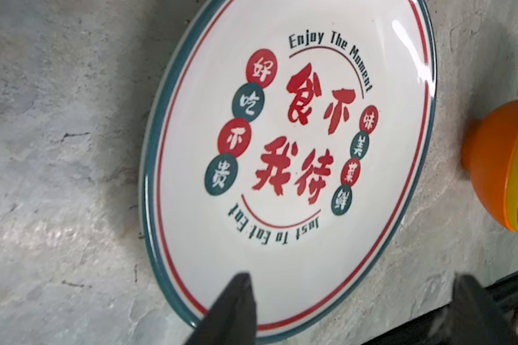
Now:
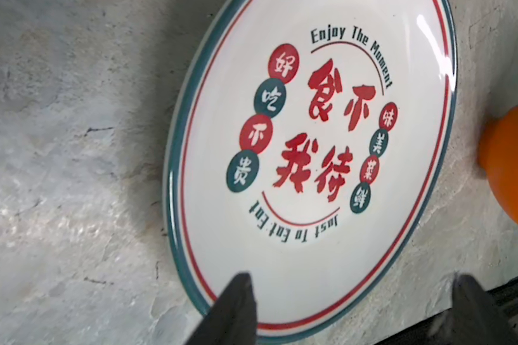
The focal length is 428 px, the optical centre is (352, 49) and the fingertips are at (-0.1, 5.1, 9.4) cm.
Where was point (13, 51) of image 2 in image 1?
out of view
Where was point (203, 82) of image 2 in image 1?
[179, 87]
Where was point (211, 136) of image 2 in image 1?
[189, 140]
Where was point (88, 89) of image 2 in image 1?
[64, 95]
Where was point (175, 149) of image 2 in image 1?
[151, 153]
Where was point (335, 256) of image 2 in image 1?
[316, 258]
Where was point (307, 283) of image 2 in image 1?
[289, 285]
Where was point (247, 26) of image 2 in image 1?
[223, 32]
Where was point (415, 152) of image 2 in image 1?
[396, 154]
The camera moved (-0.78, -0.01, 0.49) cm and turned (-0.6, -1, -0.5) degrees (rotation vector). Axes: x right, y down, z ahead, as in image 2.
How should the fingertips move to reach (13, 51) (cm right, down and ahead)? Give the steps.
In image 1: out of view, so can't triangulate
Depth by eye ≈ 13.0 cm
Right of the camera = (x - centre x) · depth / focal length = (13 - 352) · 13.0 / 428 = -10.3 cm
Down from the camera = (y - centre y) · depth / focal length = (51 - 49) · 13.0 / 428 = 0.1 cm
From the fingertips = (right, down, depth) - fingertips = (-10.3, 0.1, 13.0) - (-0.1, 5.1, 9.4) = (-10.2, -5.0, 3.6) cm
Between the fingers? no
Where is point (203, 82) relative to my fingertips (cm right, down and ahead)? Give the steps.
In image 1: (179, 87)
Lens distortion: small
Without the rotation = (179, 87) rotated by (0.6, 1, 0.5) degrees = (187, 81)
Parallax in x = 187 - 203 = -16 px
Pixels from centre = 187 - 352 = -165 px
Depth = (focal length · move right - pixels from centre · move ahead) / parallax = (428 · (-0.78) - (-165) · 0.49) / (-16) = (-333.84 - (-80.85)) / (-16) = -252.99 / (-16) = 15.8 cm
Right of the camera = (x - centre x) · depth / focal length = (203 - 352) · 15.8 / 428 = -5.5 cm
Down from the camera = (y - centre y) · depth / focal length = (82 - 49) · 15.8 / 428 = 1.2 cm
From the fingertips = (right, down, depth) - fingertips = (-5.5, 1.2, 15.8) - (-0.1, 5.1, 9.4) = (-5.4, -3.9, 6.4) cm
Between the fingers? no
